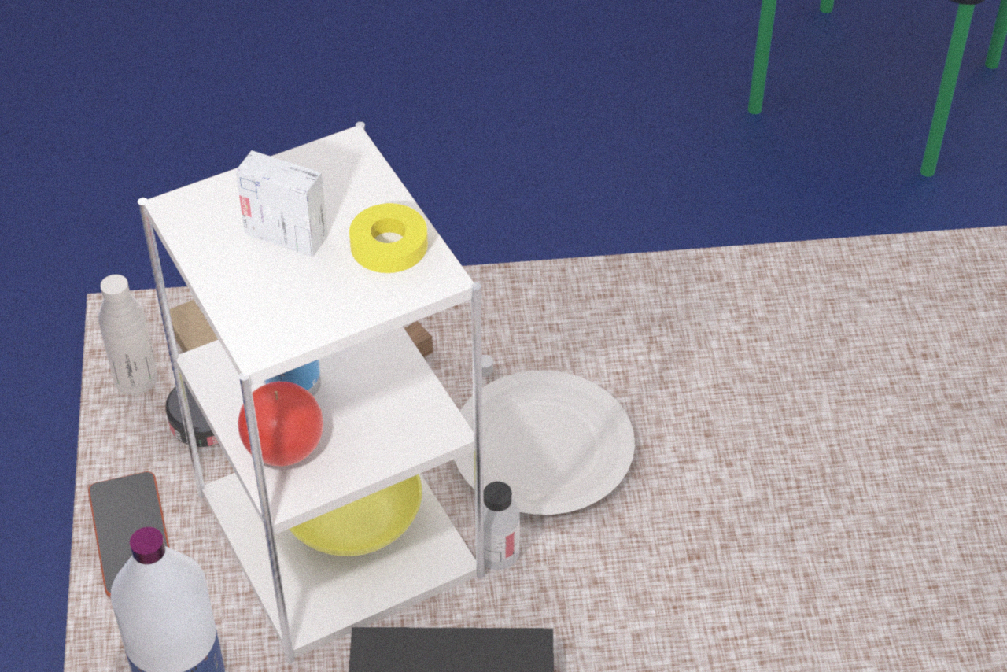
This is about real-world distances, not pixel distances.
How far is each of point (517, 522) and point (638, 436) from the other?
23.3 cm

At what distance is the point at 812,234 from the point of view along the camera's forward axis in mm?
3611

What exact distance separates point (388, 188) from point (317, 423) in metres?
0.235

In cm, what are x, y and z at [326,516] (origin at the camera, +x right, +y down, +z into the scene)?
(-19.4, 19.8, 203.1)

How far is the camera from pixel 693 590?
1.990 metres

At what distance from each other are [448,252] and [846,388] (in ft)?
2.237

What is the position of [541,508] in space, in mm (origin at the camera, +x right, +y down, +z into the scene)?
(42, 191, 2043)

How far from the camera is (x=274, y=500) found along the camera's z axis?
1.775 m

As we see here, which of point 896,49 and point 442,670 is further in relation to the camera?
point 896,49

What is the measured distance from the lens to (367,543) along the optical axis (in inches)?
78.94

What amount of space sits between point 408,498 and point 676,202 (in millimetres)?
1759

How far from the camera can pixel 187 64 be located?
394.4cm

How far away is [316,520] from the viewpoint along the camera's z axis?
6.649 feet

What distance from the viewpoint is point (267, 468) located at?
1.801 m

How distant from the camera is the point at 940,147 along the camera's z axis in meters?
3.670

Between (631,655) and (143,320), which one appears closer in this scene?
(631,655)

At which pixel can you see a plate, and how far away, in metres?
[551,441], 2.119 metres

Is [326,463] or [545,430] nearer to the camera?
[326,463]
